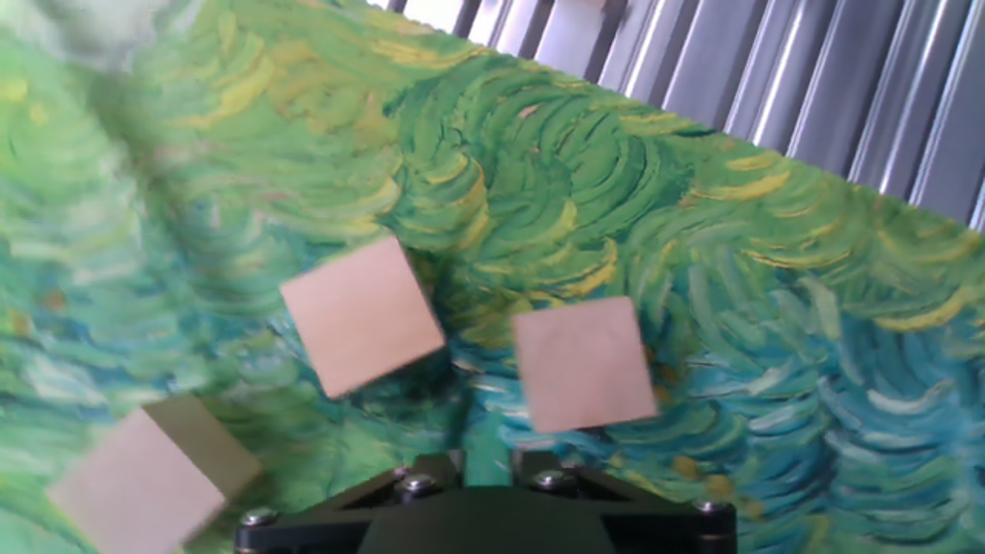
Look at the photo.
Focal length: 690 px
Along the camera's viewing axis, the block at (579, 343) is thirty-three centimetres out.
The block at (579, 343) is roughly six centimetres across.
